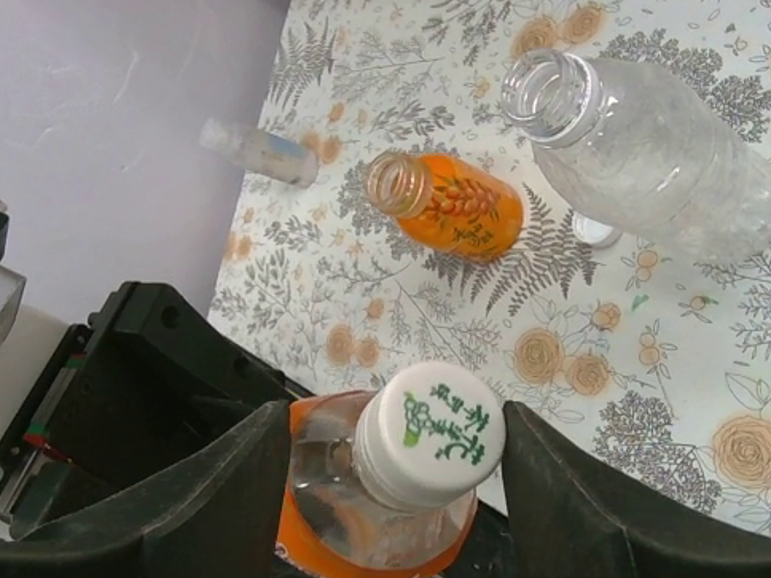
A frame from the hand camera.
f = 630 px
Operator: Considering true physical size, which is larger: the white cap near <429, 438> or the slim orange bottle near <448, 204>? Return JSON.
Robot: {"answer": "slim orange bottle"}
Operator: The location of the white cap near <429, 438>: how do I move the slim orange bottle near <448, 204> there, using the camera's left/right, up/down and forward/back? Measure in millimetres. Count left and up and forward as positive. Return JSON.
Robot: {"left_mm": 25, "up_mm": -108, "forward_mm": -274}
